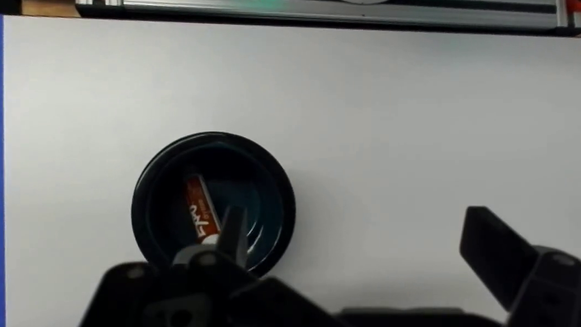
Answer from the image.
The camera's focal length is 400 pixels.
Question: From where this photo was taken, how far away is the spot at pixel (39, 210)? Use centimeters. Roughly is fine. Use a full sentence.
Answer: The spot at pixel (39, 210) has a depth from the camera of 31 cm.

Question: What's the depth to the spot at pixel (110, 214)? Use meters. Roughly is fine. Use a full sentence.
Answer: The range from the camera to the spot at pixel (110, 214) is 0.32 m.

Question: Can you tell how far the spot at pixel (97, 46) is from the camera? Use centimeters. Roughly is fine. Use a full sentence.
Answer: The z-distance from the camera to the spot at pixel (97, 46) is 33 cm.

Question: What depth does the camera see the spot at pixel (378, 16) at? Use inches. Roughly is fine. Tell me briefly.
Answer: The depth of the spot at pixel (378, 16) is 15 in.

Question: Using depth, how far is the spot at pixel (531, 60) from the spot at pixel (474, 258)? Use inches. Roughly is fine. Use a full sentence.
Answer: The spot at pixel (531, 60) and the spot at pixel (474, 258) sit about 14 in from each other.

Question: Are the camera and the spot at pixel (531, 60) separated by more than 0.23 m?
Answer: yep

